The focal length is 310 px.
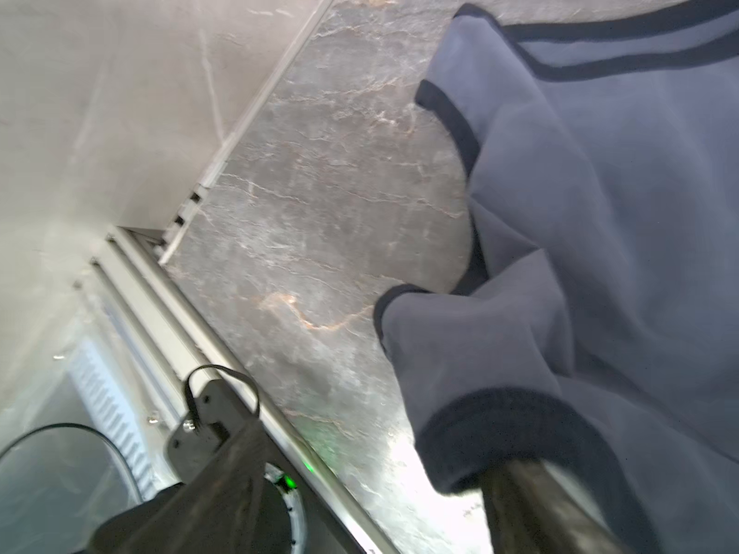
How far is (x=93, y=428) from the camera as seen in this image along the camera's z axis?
0.287 metres

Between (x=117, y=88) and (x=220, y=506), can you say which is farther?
(x=117, y=88)

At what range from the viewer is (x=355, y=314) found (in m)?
0.237

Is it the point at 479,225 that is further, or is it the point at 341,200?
the point at 341,200

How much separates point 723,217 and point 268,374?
0.306m

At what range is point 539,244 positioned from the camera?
0.650ft

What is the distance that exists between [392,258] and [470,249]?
0.186ft

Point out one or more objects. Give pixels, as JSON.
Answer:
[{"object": "dark-trimmed strap", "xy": [493, 432]}]

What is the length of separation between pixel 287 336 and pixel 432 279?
12.3 centimetres

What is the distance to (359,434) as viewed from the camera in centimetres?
21.6

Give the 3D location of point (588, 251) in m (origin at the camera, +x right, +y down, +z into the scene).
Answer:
(0.133, -0.014, 0.187)

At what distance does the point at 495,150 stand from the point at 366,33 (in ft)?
0.613

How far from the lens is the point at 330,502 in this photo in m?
0.209

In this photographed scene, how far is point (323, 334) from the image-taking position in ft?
0.793

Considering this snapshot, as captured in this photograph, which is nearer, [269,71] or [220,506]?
[220,506]

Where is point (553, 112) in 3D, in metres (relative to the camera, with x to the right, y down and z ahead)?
(0.128, -0.108, 0.214)

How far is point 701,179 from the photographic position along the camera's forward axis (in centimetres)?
17.7

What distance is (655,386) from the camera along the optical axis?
16.9 centimetres
